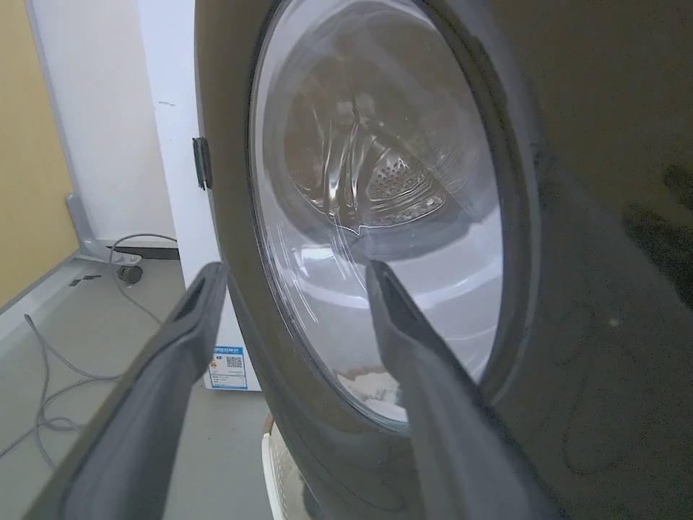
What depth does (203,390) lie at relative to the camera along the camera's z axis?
0.691 m

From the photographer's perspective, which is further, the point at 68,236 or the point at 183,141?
the point at 68,236

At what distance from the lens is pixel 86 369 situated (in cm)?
70.9

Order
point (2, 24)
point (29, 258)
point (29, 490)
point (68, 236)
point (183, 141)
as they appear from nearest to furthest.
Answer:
point (183, 141) < point (29, 490) < point (2, 24) < point (29, 258) < point (68, 236)

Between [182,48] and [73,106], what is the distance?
75.6 cm

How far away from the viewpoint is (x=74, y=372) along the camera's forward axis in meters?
0.700

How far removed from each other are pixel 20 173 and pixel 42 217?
13.2 cm

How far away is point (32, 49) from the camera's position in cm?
74.3

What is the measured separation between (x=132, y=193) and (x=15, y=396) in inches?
23.82

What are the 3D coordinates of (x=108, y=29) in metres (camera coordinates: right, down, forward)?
(-0.580, -0.566, 0.763)

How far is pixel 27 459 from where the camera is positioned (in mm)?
532

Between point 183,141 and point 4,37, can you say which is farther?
point 4,37

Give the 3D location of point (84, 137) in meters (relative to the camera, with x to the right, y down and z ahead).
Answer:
(-0.739, -0.347, 0.891)

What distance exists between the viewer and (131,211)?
102.0cm

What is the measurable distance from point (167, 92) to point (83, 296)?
32.47 inches

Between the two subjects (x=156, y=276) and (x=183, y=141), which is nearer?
(x=183, y=141)

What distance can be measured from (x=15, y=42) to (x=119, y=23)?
0.247 metres

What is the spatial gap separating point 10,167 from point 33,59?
28.3cm

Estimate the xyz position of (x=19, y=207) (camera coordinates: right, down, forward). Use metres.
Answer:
(-0.819, -0.130, 0.766)

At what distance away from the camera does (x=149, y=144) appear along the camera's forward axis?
0.913 meters

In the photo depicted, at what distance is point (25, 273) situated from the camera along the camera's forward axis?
31.64 inches

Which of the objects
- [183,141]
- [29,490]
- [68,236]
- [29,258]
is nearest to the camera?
[183,141]

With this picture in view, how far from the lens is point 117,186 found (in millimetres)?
975
